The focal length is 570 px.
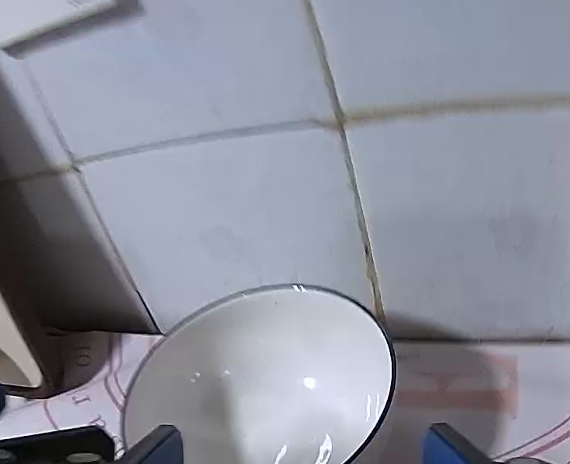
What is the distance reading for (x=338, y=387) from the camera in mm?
256

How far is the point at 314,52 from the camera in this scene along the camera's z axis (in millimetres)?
234

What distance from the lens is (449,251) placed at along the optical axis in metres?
0.274

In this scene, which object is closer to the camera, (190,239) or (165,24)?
(165,24)

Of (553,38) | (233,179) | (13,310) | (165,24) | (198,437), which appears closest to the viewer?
(553,38)

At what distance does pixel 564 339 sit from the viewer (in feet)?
0.916

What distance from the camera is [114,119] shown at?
0.280m

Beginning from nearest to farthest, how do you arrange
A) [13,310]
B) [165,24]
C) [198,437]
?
[165,24]
[198,437]
[13,310]

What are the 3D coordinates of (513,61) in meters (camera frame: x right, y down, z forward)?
(0.089, -0.069, 0.211)

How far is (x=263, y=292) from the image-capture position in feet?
0.908

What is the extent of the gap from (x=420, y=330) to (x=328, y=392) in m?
0.074

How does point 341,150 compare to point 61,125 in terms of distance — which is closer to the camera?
point 341,150

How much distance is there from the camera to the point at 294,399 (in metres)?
0.272

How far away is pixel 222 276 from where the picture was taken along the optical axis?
12.85 inches

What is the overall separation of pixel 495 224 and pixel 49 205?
250 millimetres

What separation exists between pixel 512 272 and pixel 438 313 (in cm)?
4.7

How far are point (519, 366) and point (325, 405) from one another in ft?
0.331

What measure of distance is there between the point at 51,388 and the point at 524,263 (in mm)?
287

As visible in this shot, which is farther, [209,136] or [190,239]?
[190,239]

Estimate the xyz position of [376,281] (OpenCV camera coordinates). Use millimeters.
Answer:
(47, 26, 298)

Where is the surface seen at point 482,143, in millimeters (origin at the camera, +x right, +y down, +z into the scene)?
(83, -39, 236)

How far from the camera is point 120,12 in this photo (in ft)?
0.795

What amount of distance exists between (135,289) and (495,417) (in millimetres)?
226
